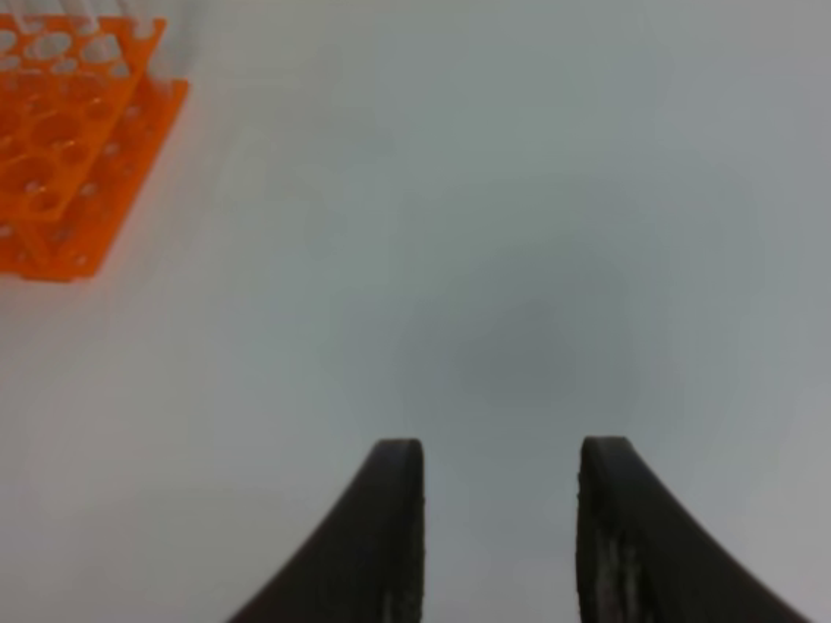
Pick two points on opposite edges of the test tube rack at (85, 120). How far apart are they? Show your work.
Physical size ≈ 13.2 cm
Edges: (94, 34), (94, 273)
Size in the image = 273 - 34 = 239 px
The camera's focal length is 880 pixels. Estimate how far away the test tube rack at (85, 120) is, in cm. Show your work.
Depth = focal length * physical size / size in the image = 880 * 13.2 / 239 = 48.6 cm
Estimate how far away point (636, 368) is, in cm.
40.2
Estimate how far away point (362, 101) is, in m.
0.529
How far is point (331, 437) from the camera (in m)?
0.384
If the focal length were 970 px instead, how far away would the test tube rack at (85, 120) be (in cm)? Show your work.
Depth = focal length * physical size / size in the image = 970 * 13.2 / 239 = 53.6 cm
